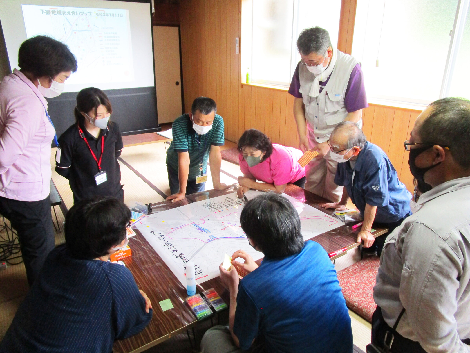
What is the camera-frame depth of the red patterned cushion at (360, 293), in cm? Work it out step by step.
Edges: (374, 256), (369, 322)
Physical span across the line of sight ≈ 37.2 cm
Span in the image = √((374 − 369)² + (322 − 256)²) = 66 px
Focal length ≈ 310 px
Depth = focal length × physical span ÷ span in the image = 310 × 37.2 ÷ 66 = 174.7 cm
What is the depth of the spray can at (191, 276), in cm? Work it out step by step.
Edges: (190, 261), (191, 295)
Physical span across the line of sight ≈ 12.4 cm
Span in the image = √((191 − 190)² + (295 − 261)²) = 34 px
Depth = focal length × physical span ÷ span in the image = 310 × 12.4 ÷ 34 = 113.1 cm
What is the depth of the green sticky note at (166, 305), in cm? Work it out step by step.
Edges: (160, 307), (171, 302)
Physical span across the line of sight ≈ 4.2 cm
Span in the image = √((171 − 160)² + (307 − 302)²) = 12 px
Depth = focal length × physical span ÷ span in the image = 310 × 4.2 ÷ 12 = 108.5 cm
